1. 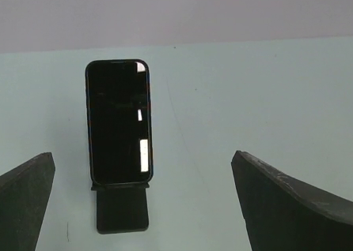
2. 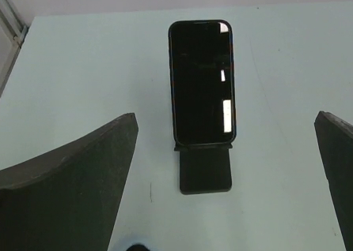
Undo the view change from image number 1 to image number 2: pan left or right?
right
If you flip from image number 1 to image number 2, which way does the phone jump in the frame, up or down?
up
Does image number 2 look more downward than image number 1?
yes
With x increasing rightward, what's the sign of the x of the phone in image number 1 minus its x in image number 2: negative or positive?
negative
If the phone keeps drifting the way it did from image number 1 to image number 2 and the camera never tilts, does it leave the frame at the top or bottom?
top
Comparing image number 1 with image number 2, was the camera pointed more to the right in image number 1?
yes
